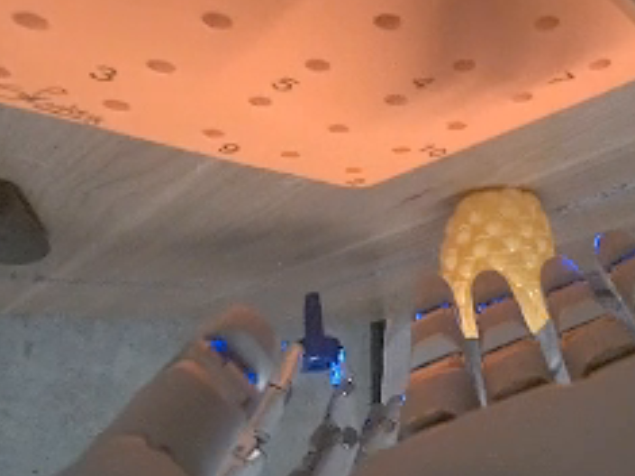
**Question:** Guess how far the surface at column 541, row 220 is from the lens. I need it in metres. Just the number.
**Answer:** 0.391

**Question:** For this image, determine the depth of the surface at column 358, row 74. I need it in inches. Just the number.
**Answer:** 9.7

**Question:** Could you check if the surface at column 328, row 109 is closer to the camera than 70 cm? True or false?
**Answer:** True.

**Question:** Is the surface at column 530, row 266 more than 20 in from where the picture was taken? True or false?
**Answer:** False.

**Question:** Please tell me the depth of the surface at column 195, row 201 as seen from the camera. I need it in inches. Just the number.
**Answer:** 17.2

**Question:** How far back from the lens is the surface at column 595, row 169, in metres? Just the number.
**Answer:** 0.360

